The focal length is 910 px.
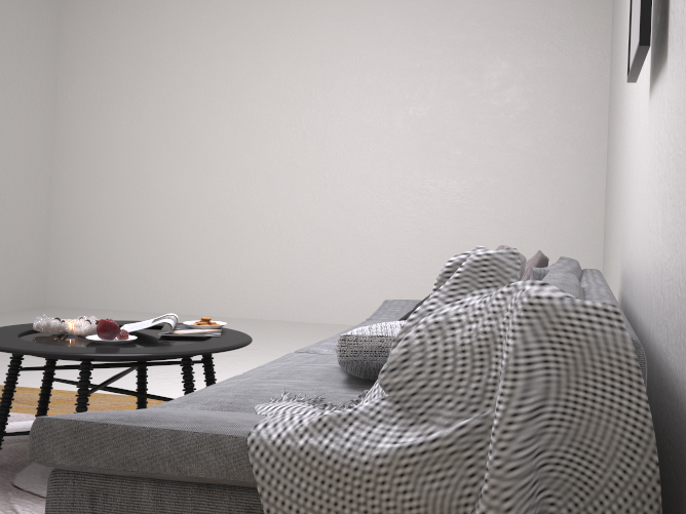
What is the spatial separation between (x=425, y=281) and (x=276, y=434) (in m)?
6.29

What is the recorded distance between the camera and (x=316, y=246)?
26.5 ft

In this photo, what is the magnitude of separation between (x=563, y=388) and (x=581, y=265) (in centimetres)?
623

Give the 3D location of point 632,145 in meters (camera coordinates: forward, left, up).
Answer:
(3.63, -1.18, 0.46)

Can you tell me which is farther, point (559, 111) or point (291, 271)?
point (291, 271)

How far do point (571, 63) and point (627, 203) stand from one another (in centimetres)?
400

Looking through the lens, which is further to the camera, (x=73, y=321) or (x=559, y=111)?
(x=559, y=111)

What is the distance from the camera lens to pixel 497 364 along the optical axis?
4.99 feet

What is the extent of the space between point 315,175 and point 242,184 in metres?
0.68

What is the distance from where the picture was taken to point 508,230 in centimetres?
764

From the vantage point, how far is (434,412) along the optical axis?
1.57 m

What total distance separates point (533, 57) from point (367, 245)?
2.15 metres

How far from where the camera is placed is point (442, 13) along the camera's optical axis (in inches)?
305

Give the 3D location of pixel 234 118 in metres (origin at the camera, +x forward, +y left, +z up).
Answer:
(8.24, 0.98, 1.25)

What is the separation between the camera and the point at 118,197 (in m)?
8.55

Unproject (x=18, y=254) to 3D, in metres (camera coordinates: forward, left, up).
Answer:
(8.28, 2.87, 0.02)

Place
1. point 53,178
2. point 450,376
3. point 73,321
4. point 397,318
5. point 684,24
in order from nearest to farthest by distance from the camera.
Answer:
point 450,376, point 684,24, point 73,321, point 397,318, point 53,178

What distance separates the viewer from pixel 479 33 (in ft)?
25.1

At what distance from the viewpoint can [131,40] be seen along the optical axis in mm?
8479

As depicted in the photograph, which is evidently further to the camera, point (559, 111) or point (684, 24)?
point (559, 111)

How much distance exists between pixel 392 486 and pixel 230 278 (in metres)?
6.87

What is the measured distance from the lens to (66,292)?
8707 millimetres

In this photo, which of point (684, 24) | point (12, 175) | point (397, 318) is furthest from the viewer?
point (12, 175)
